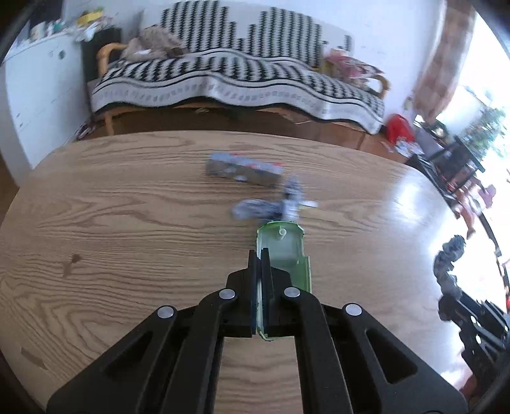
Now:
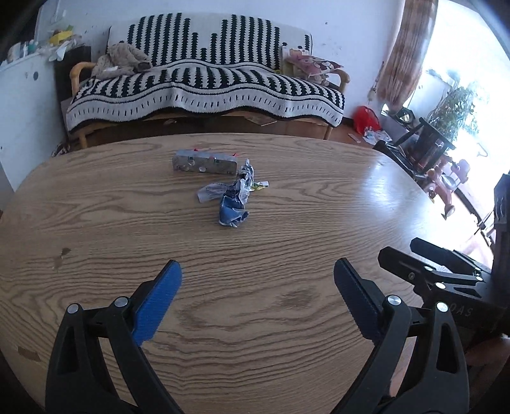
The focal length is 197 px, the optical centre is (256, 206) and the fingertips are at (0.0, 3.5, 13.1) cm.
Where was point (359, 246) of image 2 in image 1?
[398, 282]
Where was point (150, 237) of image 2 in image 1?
[176, 257]
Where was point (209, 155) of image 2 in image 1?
[251, 163]
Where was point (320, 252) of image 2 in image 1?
[361, 288]
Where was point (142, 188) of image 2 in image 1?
[169, 192]
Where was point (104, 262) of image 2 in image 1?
[119, 280]
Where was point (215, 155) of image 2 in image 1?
[257, 163]
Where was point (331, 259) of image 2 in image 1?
[370, 296]
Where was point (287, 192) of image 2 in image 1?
[331, 215]
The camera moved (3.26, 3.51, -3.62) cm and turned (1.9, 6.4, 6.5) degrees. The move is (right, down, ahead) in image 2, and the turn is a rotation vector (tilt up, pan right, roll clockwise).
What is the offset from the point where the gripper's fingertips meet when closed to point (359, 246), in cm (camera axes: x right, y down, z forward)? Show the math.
Same point in image 1: (398, 282)
Lens distortion: too large to triangulate
Estimated depth ~ 27.9 cm
Right of the camera ~ 16.6 cm
Down from the camera ~ 6.4 cm
Offset = (right, down, depth) - fingertips = (16.6, 6.4, 27.9) - (0.0, 3.5, 13.1) = (16.6, 2.9, 14.8) cm
Would the fingertips close on that exact spot? no
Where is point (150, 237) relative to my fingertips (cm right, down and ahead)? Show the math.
Same point in image 1: (176, 257)
Lens distortion: noticeable, but triangulation still works here
Corrected for the turn = (176, 257) rotated by (-1.9, -6.4, -6.5) degrees = (155, 278)
Disparity in y = 278 - 237 = 41 px
Pixels from centre = 278 - 206 = 72 px
Depth = (focal length * move down - pixels from centre * move ahead) / disparity = (197 * 3.51 - 72 * (-3.62)) / 41 = (691.47 - (-260.64)) / 41 = 952.11 / 41 = 23.2 cm
Right of the camera ~ -14.1 cm
Down from the camera ~ 4.1 cm
Offset = (right, down, depth) - fingertips = (-14.1, 4.1, 23.2) - (0.0, 3.5, 13.1) = (-14.1, 0.6, 10.1) cm
Would the fingertips close on that exact spot? no
